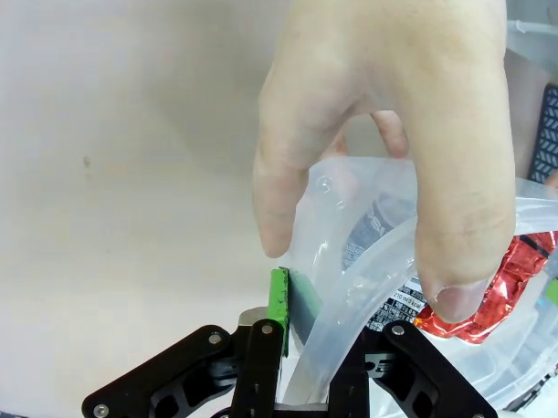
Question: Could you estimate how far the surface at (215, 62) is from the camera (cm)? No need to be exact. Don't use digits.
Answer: Twenty-five centimetres.

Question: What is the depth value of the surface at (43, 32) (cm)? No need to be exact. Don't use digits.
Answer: Twenty centimetres.

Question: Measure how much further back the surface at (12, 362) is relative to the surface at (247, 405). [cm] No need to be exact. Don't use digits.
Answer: Twenty-four centimetres.

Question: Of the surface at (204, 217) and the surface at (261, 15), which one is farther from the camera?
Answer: The surface at (204, 217).

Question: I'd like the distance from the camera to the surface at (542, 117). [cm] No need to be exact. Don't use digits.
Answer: Thirty-seven centimetres.

